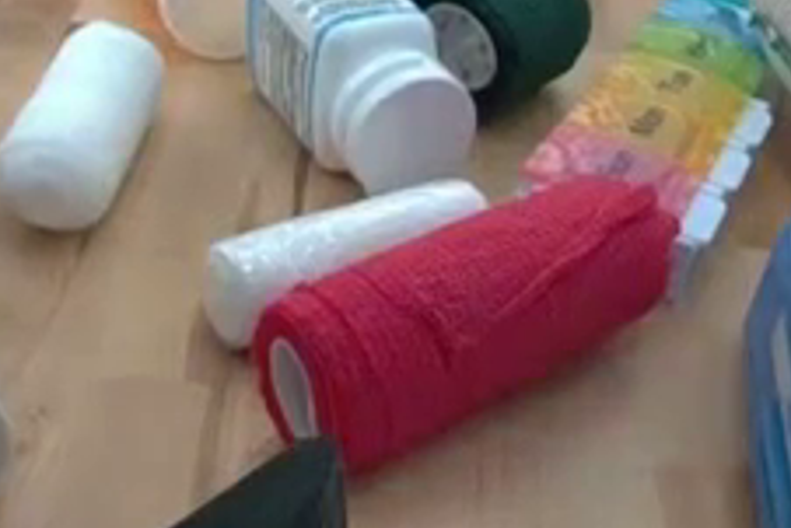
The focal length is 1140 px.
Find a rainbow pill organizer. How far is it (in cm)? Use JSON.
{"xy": [666, 124], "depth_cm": 34.9}
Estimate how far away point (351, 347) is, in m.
0.24
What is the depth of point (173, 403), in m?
0.25
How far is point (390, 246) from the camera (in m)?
0.29
